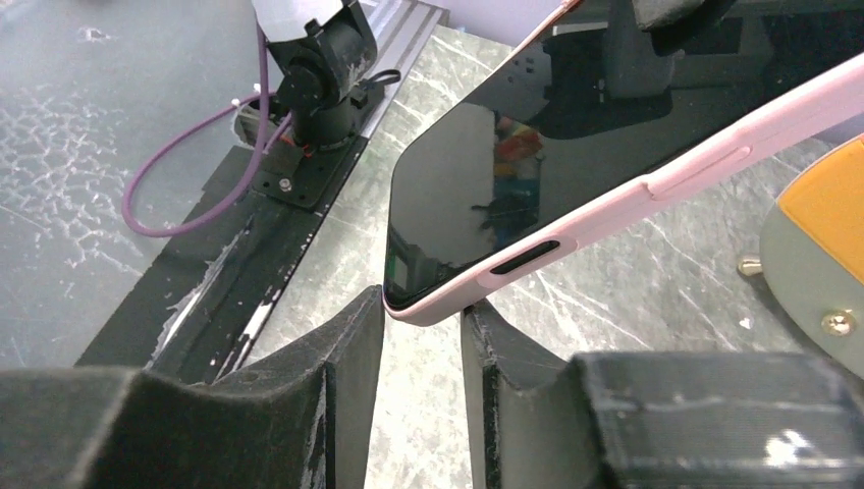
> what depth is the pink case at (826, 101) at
The depth is 72 millimetres.
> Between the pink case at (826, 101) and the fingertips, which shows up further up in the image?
In the image, the pink case at (826, 101) appears further up.
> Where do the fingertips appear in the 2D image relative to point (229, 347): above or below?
In the 2D image, the fingertips are above point (229, 347).
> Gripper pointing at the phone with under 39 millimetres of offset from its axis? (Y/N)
N
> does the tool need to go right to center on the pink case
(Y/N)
Y
